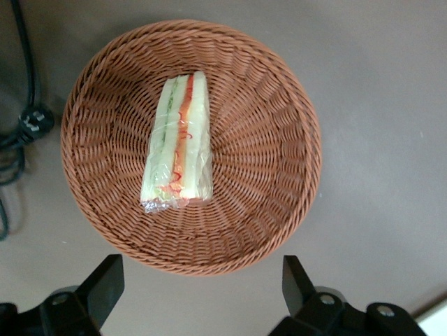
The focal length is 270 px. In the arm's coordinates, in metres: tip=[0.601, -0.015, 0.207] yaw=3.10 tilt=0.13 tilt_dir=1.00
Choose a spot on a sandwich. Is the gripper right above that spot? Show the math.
Sandwich: at (177, 144)
Going straight down, the gripper lands at: (224, 171)
Gap right in the image ≈ -0.038 m
Gap up in the image ≈ 0.050 m
Image right, in the arm's axes = (cos(yaw), sin(yaw)) = (cos(3.10), sin(3.10)) = (-0.999, 0.042)
Image up, in the arm's axes = (-sin(yaw), cos(yaw)) = (-0.042, -0.999)
Move = gap right · image right + gap up · image up = -0.038 · (-0.999, 0.042) + 0.050 · (-0.042, -0.999) = (0.036, -0.052) m
Target = tip + move = (0.601, -0.015) + (0.036, -0.052) = (0.637, -0.067) m
Distance to move = √(0.036² + (-0.052)²) = 0.063 m
Lined up (within 0.02 m)? 0.063 ≥ 0.02, so no
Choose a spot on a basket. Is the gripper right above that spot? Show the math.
Basket: at (278, 140)
Going straight down, the gripper lands at: (224, 171)
Gap right in the image ≈ 0.066 m
Gap up in the image ≈ 0.040 m
Image right, in the arm's axes = (cos(yaw), sin(yaw)) = (cos(3.10), sin(3.10)) = (-0.999, 0.042)
Image up, in the arm's axes = (-sin(yaw), cos(yaw)) = (-0.042, -0.999)
Move = gap right · image right + gap up · image up = 0.066 · (-0.999, 0.042) + 0.040 · (-0.042, -0.999) = (-0.068, -0.037) m
Target = tip + move = (0.601, -0.015) + (-0.068, -0.037) = (0.533, -0.052) m
Distance to move = √((-0.068)² + (-0.037)²) = 0.077 m
Lined up (within 0.02 m)? 0.077 ≥ 0.02, so no
